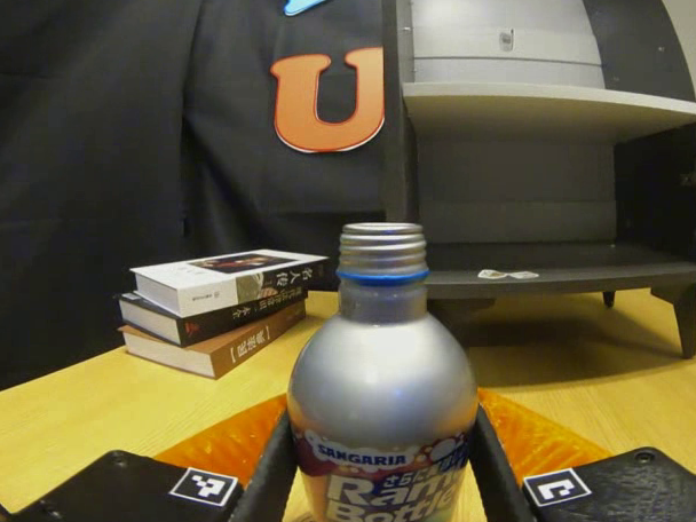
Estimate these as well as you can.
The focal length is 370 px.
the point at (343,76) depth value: 752 mm
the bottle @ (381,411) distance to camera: 92 mm
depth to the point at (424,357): 100 mm
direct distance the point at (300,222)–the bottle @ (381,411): 754 mm
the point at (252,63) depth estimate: 797 mm
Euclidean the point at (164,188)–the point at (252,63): 424 mm
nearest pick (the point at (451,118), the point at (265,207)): the point at (451,118)
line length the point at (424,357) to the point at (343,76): 833 mm
